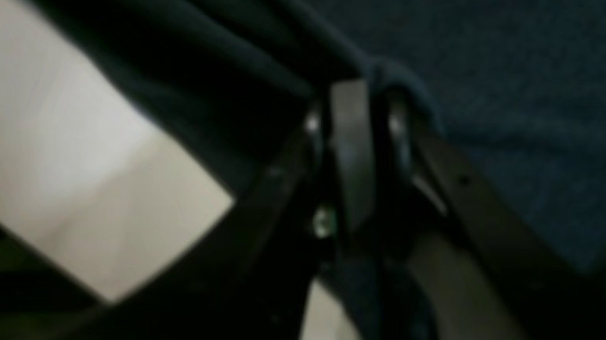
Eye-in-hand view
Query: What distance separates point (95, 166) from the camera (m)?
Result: 0.208 m.
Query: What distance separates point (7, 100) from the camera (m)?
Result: 0.230 m.
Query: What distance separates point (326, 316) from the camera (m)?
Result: 0.157 m.
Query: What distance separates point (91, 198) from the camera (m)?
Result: 0.206 m.
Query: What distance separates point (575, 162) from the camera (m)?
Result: 0.142 m.
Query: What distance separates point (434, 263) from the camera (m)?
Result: 0.080 m.
